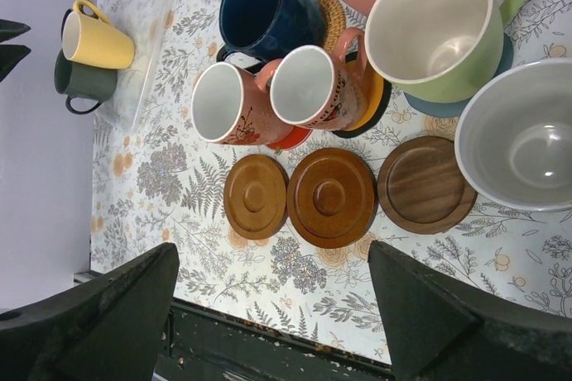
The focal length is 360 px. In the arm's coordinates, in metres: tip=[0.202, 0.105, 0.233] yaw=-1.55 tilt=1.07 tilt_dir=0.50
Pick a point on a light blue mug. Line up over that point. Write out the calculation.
Light blue mug: at (545, 135)
Where the gripper would land: (438, 224)
Offset right in the picture ≈ 0.078 m
Offset up in the picture ≈ 0.069 m
Picture right, in the arm's axes = (cos(yaw), sin(yaw)) = (cos(-1.55), sin(-1.55)) = (0.021, -1.000)
Picture up, in the arm's axes = (-sin(yaw), cos(yaw)) = (1.000, 0.021)
Move = offset right × picture right + offset up × picture up = 0.078 × (0.021, -1.000) + 0.069 × (1.000, 0.021) = (0.071, -0.077) m
Target = tip + move = (0.202, 0.105) + (0.071, -0.077) = (0.273, 0.028) m
Length of the move = √(0.071² + (-0.077)²) = 0.105 m
Lined up before the move (within 0.02 m)? 0.105 ≥ 0.02, so no
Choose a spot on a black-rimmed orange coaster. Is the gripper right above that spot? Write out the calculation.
Black-rimmed orange coaster: at (375, 98)
Where the gripper would land: (438, 224)
Offset right in the picture ≈ -0.059 m
Offset up in the picture ≈ 0.126 m
Picture right, in the arm's axes = (cos(yaw), sin(yaw)) = (cos(-1.55), sin(-1.55)) = (0.021, -1.000)
Picture up, in the arm's axes = (-sin(yaw), cos(yaw)) = (1.000, 0.021)
Move = offset right × picture right + offset up × picture up = -0.059 × (0.021, -1.000) + 0.126 × (1.000, 0.021) = (0.125, 0.062) m
Target = tip + move = (0.202, 0.105) + (0.125, 0.062) = (0.327, 0.167) m
Length of the move = √(0.125² + 0.062²) = 0.140 m
Lined up (within 0.02 m)? 0.140 ≥ 0.02, so no
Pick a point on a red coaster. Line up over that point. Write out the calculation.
Red coaster: at (293, 140)
Where the gripper would land: (438, 224)
Offset right in the picture ≈ -0.164 m
Offset up in the picture ≈ 0.097 m
Picture right, in the arm's axes = (cos(yaw), sin(yaw)) = (cos(-1.55), sin(-1.55)) = (0.021, -1.000)
Picture up, in the arm's axes = (-sin(yaw), cos(yaw)) = (1.000, 0.021)
Move = offset right × picture right + offset up × picture up = -0.164 × (0.021, -1.000) + 0.097 × (1.000, 0.021) = (0.094, 0.166) m
Target = tip + move = (0.202, 0.105) + (0.094, 0.166) = (0.296, 0.271) m
Length of the move = √(0.094² + 0.166²) = 0.191 m
Lined up before the move (within 0.02 m)? 0.191 ≥ 0.02, so no
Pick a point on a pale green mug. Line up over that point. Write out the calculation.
Pale green mug: at (434, 45)
Where the gripper would land: (438, 224)
Offset right in the picture ≈ 0.001 m
Offset up in the picture ≈ 0.159 m
Picture right, in the arm's axes = (cos(yaw), sin(yaw)) = (cos(-1.55), sin(-1.55)) = (0.021, -1.000)
Picture up, in the arm's axes = (-sin(yaw), cos(yaw)) = (1.000, 0.021)
Move = offset right × picture right + offset up × picture up = 0.001 × (0.021, -1.000) + 0.159 × (1.000, 0.021) = (0.159, 0.002) m
Target = tip + move = (0.202, 0.105) + (0.159, 0.002) = (0.361, 0.107) m
Length of the move = √(0.159² + 0.002²) = 0.159 m
Lined up before the move (within 0.02 m)? 0.159 ≥ 0.02, so no
